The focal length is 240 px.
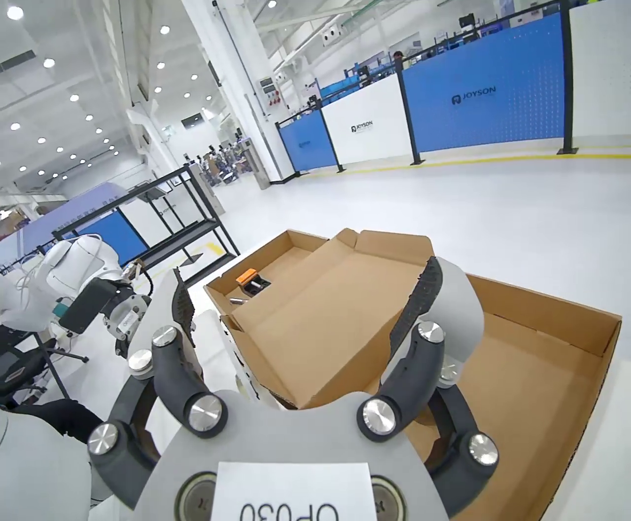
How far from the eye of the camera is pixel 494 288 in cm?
32.6

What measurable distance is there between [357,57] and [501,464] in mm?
6284

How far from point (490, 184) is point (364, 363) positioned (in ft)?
7.492

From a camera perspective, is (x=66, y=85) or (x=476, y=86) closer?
(x=476, y=86)

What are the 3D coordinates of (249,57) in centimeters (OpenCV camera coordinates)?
(-90.5, -353.8, 414.1)

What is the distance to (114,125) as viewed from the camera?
18.925ft

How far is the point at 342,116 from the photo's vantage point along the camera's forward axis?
11.312 ft

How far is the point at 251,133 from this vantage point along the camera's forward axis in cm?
477.4

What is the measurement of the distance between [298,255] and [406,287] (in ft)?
1.341

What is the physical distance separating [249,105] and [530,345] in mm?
5139

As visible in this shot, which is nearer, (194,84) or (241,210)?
(241,210)

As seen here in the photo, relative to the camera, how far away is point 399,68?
2600 millimetres

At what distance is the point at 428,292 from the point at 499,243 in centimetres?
171.1

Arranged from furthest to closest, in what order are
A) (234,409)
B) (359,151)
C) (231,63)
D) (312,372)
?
(231,63), (359,151), (312,372), (234,409)

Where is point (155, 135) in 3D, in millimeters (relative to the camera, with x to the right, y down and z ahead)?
(-3391, -2791, 5525)

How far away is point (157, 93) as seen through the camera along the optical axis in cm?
552.6

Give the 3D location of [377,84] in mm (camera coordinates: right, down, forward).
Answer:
(960, -2097, 2829)

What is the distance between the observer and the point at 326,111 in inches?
142.36

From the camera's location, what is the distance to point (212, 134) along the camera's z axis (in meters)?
5.888

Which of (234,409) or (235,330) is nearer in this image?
(234,409)

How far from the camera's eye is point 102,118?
5645 mm

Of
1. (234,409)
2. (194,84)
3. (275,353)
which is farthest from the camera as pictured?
(194,84)

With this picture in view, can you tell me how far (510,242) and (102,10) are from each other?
615.4 centimetres
